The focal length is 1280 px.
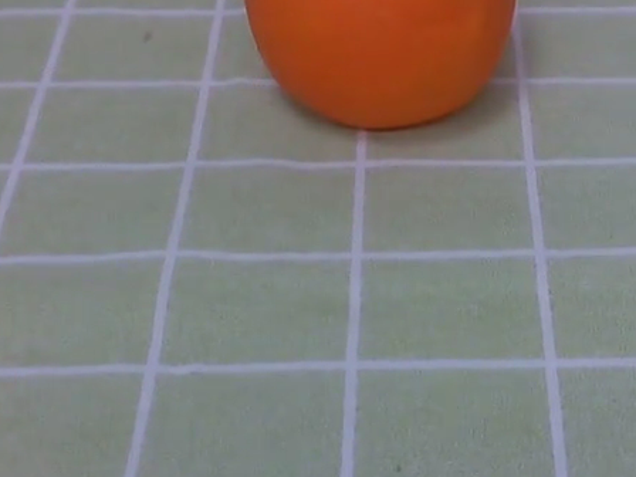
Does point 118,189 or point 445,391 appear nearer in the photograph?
point 445,391

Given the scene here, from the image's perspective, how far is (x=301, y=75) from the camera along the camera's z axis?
1.167ft

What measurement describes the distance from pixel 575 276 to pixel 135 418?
11.4 centimetres

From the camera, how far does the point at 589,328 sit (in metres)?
0.305

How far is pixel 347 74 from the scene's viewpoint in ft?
1.145

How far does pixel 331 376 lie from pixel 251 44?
0.142m

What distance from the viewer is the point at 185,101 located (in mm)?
385

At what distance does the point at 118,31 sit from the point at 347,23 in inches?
3.98

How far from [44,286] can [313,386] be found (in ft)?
0.252

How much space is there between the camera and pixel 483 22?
1.142ft

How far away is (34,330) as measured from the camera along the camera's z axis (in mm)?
316

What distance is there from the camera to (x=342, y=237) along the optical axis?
0.335m

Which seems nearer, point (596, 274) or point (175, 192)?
point (596, 274)

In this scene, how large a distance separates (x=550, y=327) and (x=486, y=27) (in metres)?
0.090

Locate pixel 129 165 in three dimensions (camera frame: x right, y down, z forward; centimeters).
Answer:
(-5.1, -2.0, 36.3)

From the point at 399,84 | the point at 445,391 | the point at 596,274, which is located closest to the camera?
the point at 445,391

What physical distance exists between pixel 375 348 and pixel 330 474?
0.129 feet

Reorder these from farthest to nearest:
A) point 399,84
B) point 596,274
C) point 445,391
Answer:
point 399,84 > point 596,274 > point 445,391

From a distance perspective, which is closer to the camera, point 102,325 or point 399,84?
point 102,325

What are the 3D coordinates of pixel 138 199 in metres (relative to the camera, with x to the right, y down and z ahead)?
(-0.048, -0.010, 0.352)

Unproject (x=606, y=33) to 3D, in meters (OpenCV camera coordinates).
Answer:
(0.090, -0.064, 0.402)

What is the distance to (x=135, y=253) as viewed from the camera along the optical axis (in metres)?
0.335

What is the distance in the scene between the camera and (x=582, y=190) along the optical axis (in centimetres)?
34.4
